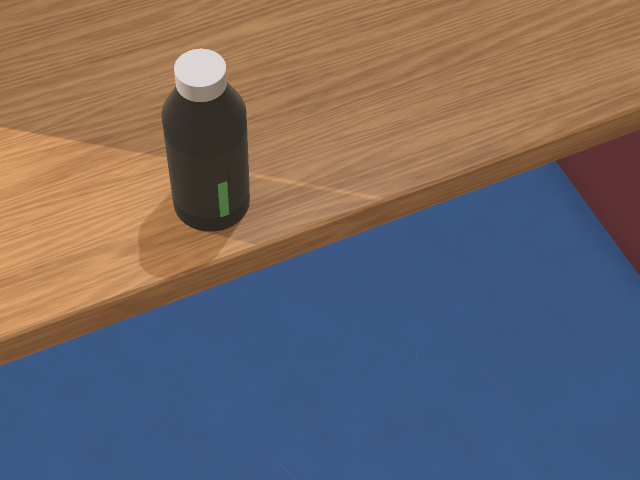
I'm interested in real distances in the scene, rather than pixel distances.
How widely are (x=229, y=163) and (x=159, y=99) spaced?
14.0 centimetres

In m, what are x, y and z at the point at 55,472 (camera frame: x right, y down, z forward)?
(-0.320, 0.281, 1.379)

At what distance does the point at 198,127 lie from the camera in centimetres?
67.2

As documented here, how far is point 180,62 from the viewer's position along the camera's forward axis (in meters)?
0.66

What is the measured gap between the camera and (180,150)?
27.08 inches

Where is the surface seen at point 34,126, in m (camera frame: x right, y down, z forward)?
(-0.200, -0.079, 0.798)

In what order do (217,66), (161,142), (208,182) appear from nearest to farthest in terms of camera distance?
1. (217,66)
2. (208,182)
3. (161,142)

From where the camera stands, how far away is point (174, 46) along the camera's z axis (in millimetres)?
845

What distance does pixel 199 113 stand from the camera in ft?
2.19

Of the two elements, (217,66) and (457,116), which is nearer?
(217,66)

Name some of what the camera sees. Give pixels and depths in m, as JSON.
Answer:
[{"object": "bottle", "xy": [206, 144], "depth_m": 0.678}]

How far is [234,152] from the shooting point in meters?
0.70

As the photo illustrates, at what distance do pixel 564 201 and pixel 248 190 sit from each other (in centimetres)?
96.7

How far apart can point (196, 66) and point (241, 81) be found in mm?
169

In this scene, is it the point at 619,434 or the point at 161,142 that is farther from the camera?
the point at 619,434

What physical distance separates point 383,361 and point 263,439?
0.618 feet

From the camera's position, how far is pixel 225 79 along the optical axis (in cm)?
66.3

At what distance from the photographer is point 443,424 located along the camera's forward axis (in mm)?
1428
